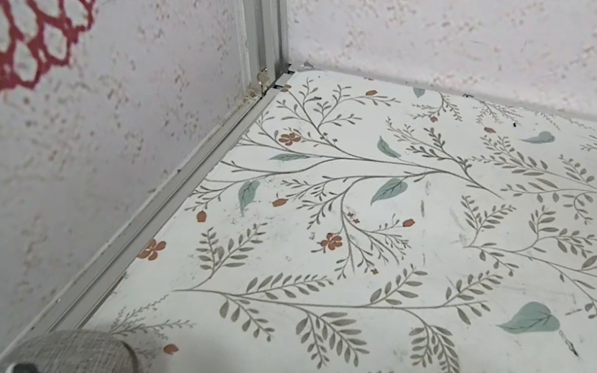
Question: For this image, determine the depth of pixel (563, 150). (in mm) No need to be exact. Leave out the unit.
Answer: 337

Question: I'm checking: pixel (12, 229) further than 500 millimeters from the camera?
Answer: No.

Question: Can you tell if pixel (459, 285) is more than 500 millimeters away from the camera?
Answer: No.

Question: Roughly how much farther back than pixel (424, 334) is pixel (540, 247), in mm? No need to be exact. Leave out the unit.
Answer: 36

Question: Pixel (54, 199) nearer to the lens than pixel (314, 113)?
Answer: Yes.

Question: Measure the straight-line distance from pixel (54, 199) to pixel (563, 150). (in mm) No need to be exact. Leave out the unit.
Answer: 344

